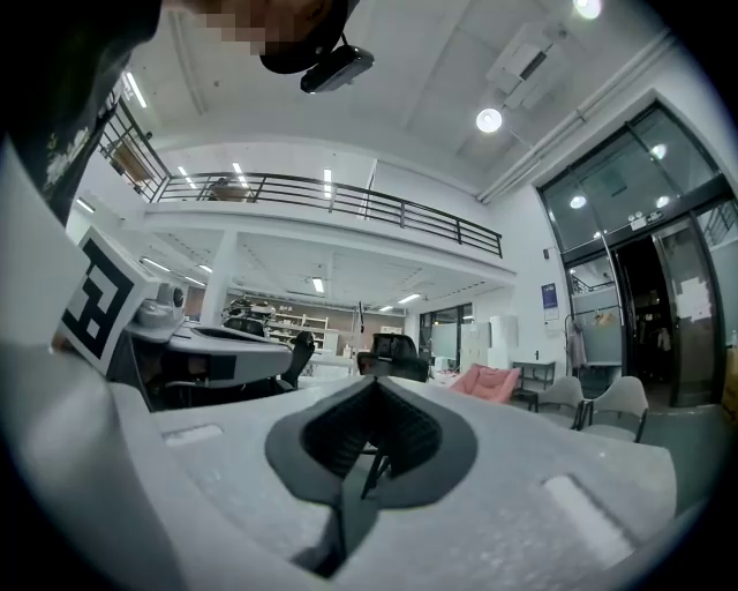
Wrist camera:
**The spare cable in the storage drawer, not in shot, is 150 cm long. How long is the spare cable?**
150 cm

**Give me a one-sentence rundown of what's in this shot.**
A fisheye wrist view of a bright, high-ceilinged workspace with a railed upper level, desks, assorted chairs and a glass doorway on the right, with the gripper in the foreground.

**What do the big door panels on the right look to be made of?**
Glass with dark frames

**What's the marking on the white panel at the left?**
It has a bold black-and-white square pattern, like a fiducial marker.

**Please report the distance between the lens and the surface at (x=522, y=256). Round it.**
3.1 m

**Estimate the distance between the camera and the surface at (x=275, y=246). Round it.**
3.3 m

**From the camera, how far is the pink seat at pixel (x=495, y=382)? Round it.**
1.5 m

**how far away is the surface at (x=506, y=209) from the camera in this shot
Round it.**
3.5 m

